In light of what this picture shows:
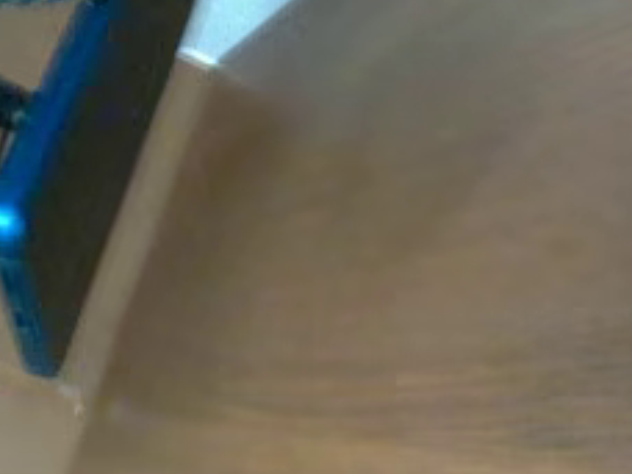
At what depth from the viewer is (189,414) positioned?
66.9 cm

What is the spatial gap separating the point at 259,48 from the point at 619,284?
2.056 ft

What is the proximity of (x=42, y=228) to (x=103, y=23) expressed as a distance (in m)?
0.052

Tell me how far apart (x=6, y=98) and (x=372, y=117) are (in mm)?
364

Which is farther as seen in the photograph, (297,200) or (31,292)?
(297,200)

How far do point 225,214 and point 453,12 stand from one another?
0.965 feet

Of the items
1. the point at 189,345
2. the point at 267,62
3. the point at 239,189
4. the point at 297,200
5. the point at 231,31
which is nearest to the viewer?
the point at 297,200

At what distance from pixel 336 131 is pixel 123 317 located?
387 mm

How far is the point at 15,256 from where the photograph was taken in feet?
0.605

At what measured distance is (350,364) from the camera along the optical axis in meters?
0.504

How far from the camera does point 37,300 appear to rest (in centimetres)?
19.9

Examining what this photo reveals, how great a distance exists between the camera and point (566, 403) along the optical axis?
0.357m

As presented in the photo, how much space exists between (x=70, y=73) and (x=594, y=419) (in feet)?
0.770

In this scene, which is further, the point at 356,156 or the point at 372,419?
the point at 356,156

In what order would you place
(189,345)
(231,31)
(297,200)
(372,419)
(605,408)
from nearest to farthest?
(605,408) → (372,419) → (297,200) → (189,345) → (231,31)

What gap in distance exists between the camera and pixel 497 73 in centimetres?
50.5

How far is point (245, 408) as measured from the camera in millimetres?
594

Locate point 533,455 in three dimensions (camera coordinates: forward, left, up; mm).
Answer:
(358, -83, -85)

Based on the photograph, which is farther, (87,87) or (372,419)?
(372,419)

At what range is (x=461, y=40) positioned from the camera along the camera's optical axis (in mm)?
561

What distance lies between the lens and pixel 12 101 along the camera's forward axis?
0.280m

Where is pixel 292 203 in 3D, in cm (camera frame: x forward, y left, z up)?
(67.4, 1.9, 2.4)

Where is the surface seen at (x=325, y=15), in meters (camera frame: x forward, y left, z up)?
(0.787, -0.006, 0.190)
